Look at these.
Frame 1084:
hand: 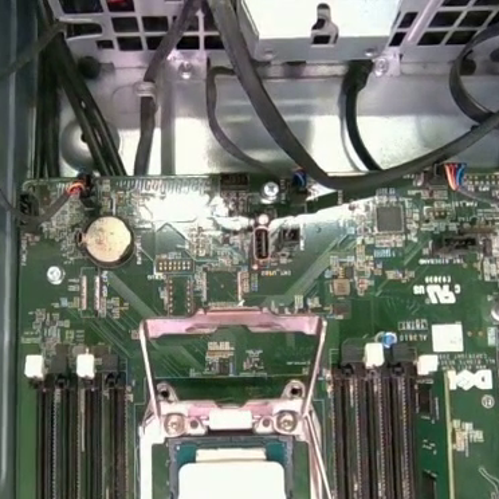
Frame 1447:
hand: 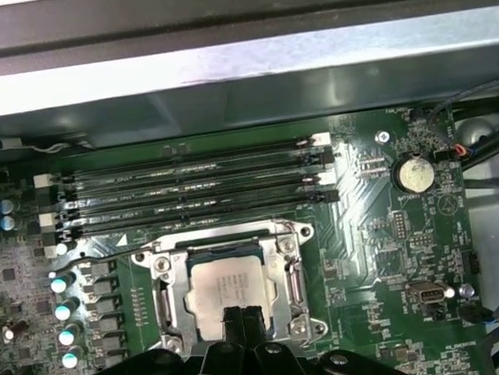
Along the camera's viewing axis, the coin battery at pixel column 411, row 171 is 21.3 cm out.
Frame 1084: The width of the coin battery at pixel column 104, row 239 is 2.3 cm.
